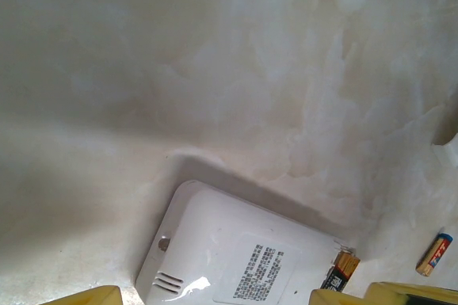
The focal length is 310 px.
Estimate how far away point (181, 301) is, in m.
0.12
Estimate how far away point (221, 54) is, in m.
0.12
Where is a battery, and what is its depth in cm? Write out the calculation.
Location: (427, 264)
Endpoints: (421, 273), (446, 234)
Size in the image = sqrt((446 - 421)^2 + (273 - 234)^2) = 46 px
True size: about 4.2 cm
Distance from the camera = focal length * true size / size in the image = 310 * 4.2 / 46 = 28.3 cm
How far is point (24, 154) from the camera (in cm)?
9.5
